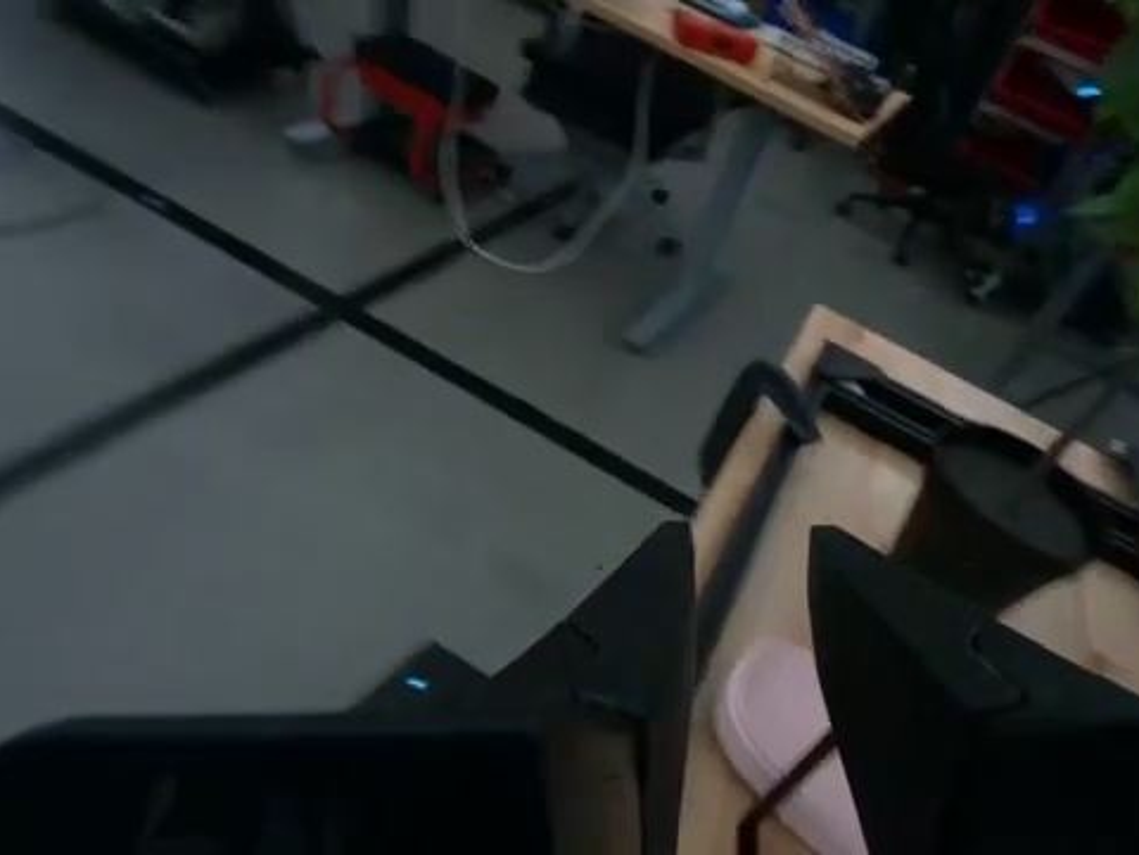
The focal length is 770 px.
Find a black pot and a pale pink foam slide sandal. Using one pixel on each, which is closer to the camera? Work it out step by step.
Black pot: at (997, 545), depth ≈ 45.6 cm
Pale pink foam slide sandal: at (770, 708), depth ≈ 37.5 cm
Compare the depths: 37.5 < 45.6
Answer: pale pink foam slide sandal
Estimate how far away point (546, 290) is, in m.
2.337
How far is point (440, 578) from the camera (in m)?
1.441
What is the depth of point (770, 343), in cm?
260.2
